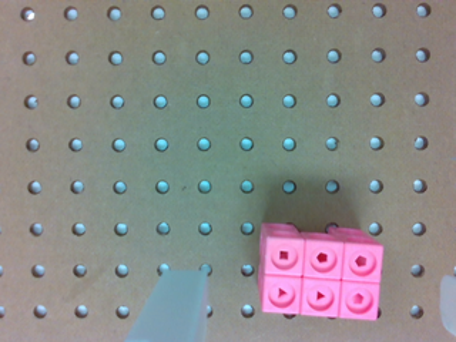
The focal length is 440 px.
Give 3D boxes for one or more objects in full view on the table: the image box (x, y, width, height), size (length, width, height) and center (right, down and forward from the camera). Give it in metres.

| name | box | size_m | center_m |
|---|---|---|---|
| pink plastic block | [261, 224, 44, 52] | [0.021, 0.020, 0.040] | [0.028, 0.041, 0.241] |

